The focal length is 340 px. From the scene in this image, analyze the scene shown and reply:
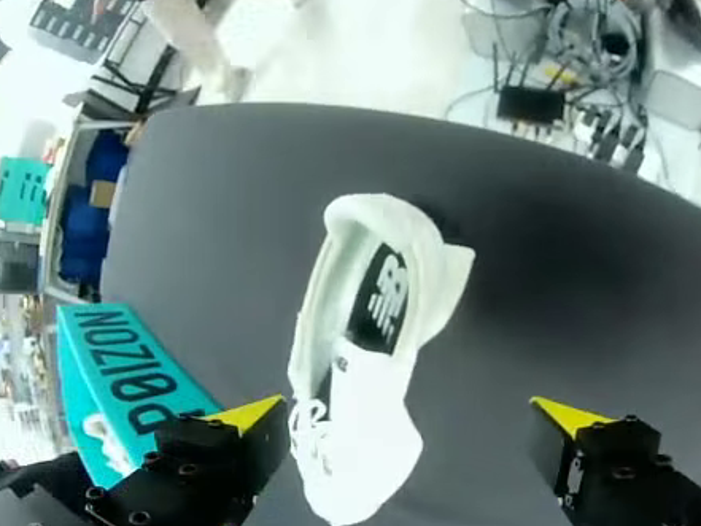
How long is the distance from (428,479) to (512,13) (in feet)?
3.285

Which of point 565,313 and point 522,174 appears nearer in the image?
point 565,313

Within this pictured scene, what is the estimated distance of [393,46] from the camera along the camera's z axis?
120.2 cm

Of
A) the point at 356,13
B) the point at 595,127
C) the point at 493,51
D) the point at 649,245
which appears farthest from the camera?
the point at 356,13

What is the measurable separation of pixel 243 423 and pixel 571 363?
23.5cm

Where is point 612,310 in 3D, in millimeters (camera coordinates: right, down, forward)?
(195, 35, 194)

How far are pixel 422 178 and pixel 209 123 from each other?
0.374 meters

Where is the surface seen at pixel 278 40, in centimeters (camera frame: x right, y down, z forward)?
(-46.1, -125.0, 157.8)

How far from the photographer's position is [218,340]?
40.0cm

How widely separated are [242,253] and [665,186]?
103.8 centimetres

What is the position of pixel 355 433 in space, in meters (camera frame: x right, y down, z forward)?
(0.000, 0.113, 0.205)

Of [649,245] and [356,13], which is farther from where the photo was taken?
[356,13]

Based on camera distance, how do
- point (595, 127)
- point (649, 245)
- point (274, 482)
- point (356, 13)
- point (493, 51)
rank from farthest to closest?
point (356, 13), point (493, 51), point (595, 127), point (274, 482), point (649, 245)

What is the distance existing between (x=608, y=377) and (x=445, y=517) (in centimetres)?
19.8

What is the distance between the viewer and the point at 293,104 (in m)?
0.373

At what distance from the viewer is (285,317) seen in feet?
1.131

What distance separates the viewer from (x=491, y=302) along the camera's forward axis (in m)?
0.243

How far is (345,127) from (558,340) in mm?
283

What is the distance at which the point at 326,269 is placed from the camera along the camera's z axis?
0.754 feet

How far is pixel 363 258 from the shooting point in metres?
0.242

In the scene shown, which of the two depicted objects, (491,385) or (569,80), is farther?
(569,80)

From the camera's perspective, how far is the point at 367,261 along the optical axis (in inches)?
9.64

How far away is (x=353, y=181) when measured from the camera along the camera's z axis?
0.317 meters
